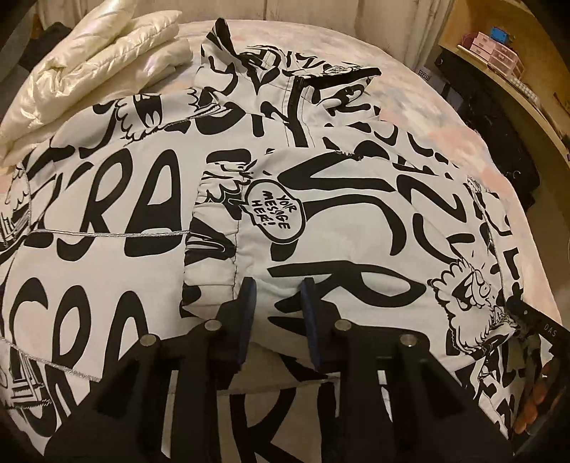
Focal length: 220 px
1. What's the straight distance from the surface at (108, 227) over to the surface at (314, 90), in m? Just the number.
0.283
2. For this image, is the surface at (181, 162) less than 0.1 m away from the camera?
No.
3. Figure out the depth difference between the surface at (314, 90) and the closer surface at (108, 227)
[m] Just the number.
0.129
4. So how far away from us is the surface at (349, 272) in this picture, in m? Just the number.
0.141
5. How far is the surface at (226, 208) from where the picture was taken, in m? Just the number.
0.154
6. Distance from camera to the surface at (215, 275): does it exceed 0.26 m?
No.
